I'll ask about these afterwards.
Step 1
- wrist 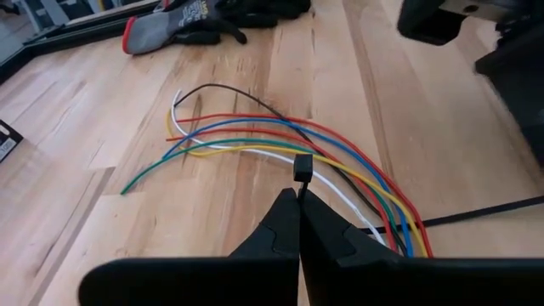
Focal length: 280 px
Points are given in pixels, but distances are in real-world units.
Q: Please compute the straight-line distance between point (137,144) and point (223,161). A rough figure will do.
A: 10 centimeters
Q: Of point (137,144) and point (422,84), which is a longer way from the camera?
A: Point (137,144)
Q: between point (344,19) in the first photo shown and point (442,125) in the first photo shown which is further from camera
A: Point (344,19) in the first photo shown
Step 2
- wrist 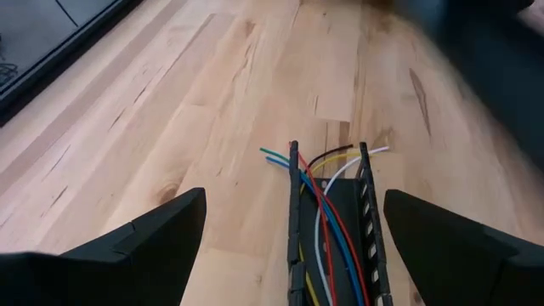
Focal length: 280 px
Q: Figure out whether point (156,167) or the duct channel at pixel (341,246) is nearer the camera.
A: The duct channel at pixel (341,246)
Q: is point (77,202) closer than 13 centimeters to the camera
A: No
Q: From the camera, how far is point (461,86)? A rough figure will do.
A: 28 centimeters
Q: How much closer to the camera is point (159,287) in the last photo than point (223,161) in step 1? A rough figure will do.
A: 15 centimeters
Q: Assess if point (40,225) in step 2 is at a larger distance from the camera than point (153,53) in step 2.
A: No
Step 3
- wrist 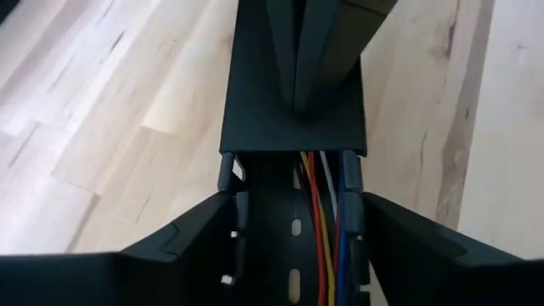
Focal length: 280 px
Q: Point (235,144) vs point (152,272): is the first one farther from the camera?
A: Yes
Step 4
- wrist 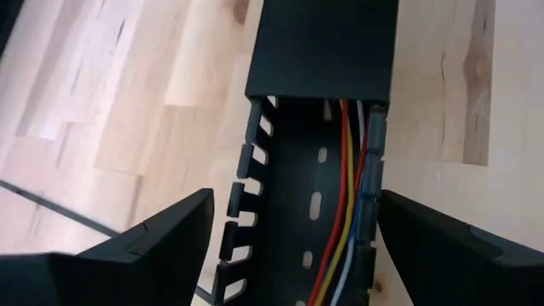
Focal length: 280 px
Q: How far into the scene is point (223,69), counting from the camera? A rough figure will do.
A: 17 centimeters
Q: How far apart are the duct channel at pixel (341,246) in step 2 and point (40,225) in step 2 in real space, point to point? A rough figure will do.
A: 24 centimeters
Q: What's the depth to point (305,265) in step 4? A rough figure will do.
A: 12 centimeters
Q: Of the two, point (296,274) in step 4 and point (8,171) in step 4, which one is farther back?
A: Point (8,171) in step 4
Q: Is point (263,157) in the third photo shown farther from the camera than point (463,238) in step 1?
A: No
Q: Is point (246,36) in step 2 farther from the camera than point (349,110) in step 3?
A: Yes
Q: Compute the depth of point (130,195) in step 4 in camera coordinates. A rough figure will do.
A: 16 centimeters
